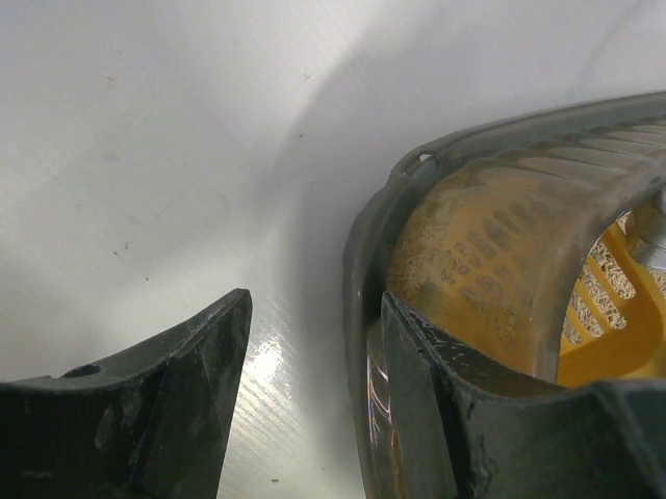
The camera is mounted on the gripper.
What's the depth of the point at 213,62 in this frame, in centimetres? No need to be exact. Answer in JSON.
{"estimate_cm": 17}
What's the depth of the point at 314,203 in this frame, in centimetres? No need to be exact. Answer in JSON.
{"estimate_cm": 20}
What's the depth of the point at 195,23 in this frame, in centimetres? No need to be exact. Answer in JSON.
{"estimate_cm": 16}
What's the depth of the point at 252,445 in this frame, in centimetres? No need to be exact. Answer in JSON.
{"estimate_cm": 21}
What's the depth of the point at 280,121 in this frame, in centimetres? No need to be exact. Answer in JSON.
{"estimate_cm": 18}
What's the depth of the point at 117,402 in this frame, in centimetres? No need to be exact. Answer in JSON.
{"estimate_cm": 6}
